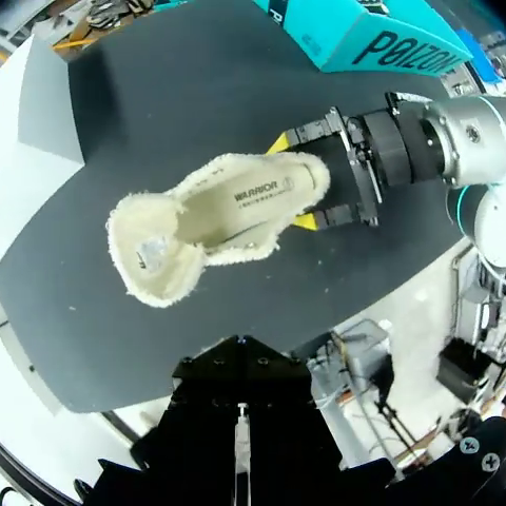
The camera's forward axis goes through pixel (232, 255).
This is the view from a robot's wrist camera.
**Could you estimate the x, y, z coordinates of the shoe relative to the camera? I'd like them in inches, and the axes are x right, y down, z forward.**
(-0.5, -2.1, 10.0)

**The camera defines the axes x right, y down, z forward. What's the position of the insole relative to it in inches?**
(1.1, -2.9, 10.0)

